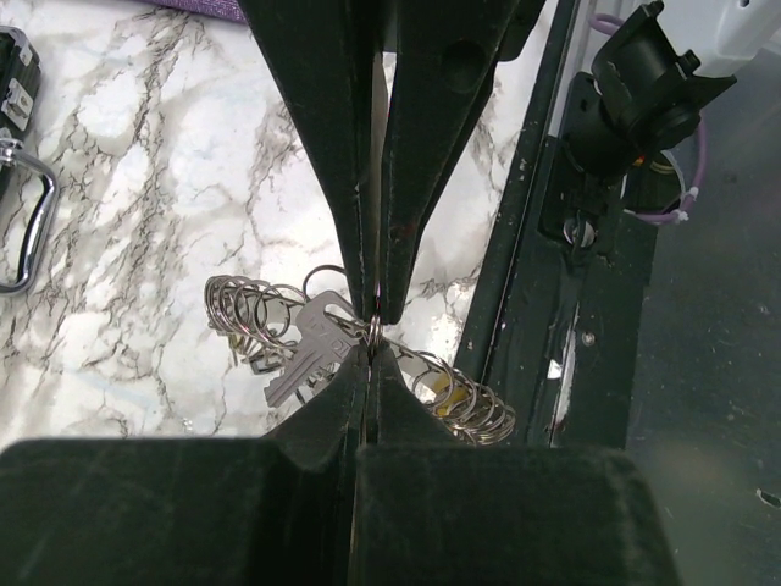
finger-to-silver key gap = 1.7 centimeters.
